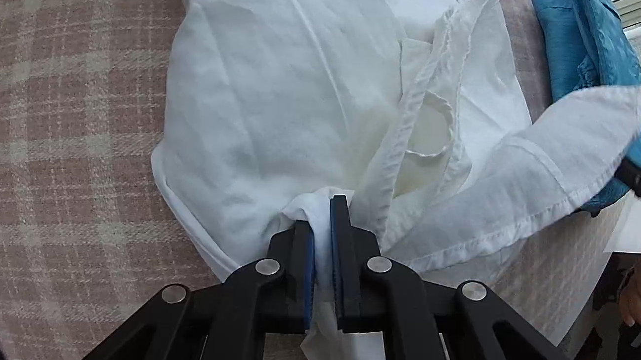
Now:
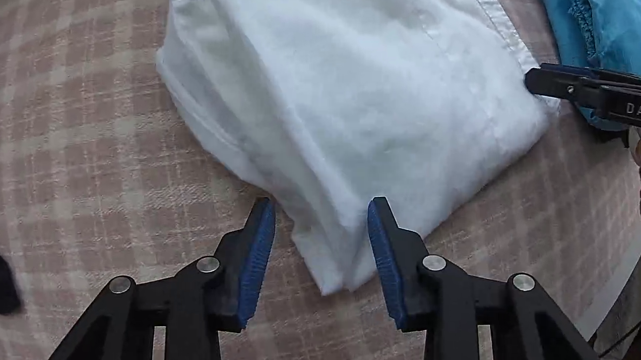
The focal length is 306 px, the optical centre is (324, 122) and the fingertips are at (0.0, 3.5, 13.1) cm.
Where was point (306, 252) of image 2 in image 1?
[309, 352]
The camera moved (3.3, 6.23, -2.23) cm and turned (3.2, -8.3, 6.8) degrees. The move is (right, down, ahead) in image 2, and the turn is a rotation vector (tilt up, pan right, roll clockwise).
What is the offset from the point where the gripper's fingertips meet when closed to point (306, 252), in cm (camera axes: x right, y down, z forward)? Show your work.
In image 1: (309, 352)
Lens distortion: too large to triangulate
Depth by eye ≈ 13.2 cm
Right of the camera ≈ -0.8 cm
Down from the camera ≈ 6.0 cm
Offset = (right, down, depth) - fingertips = (-0.8, 6.0, 13.2) - (0.0, 3.5, 13.1) = (-0.8, 2.5, 0.1) cm
Would the fingertips close on that exact spot? no
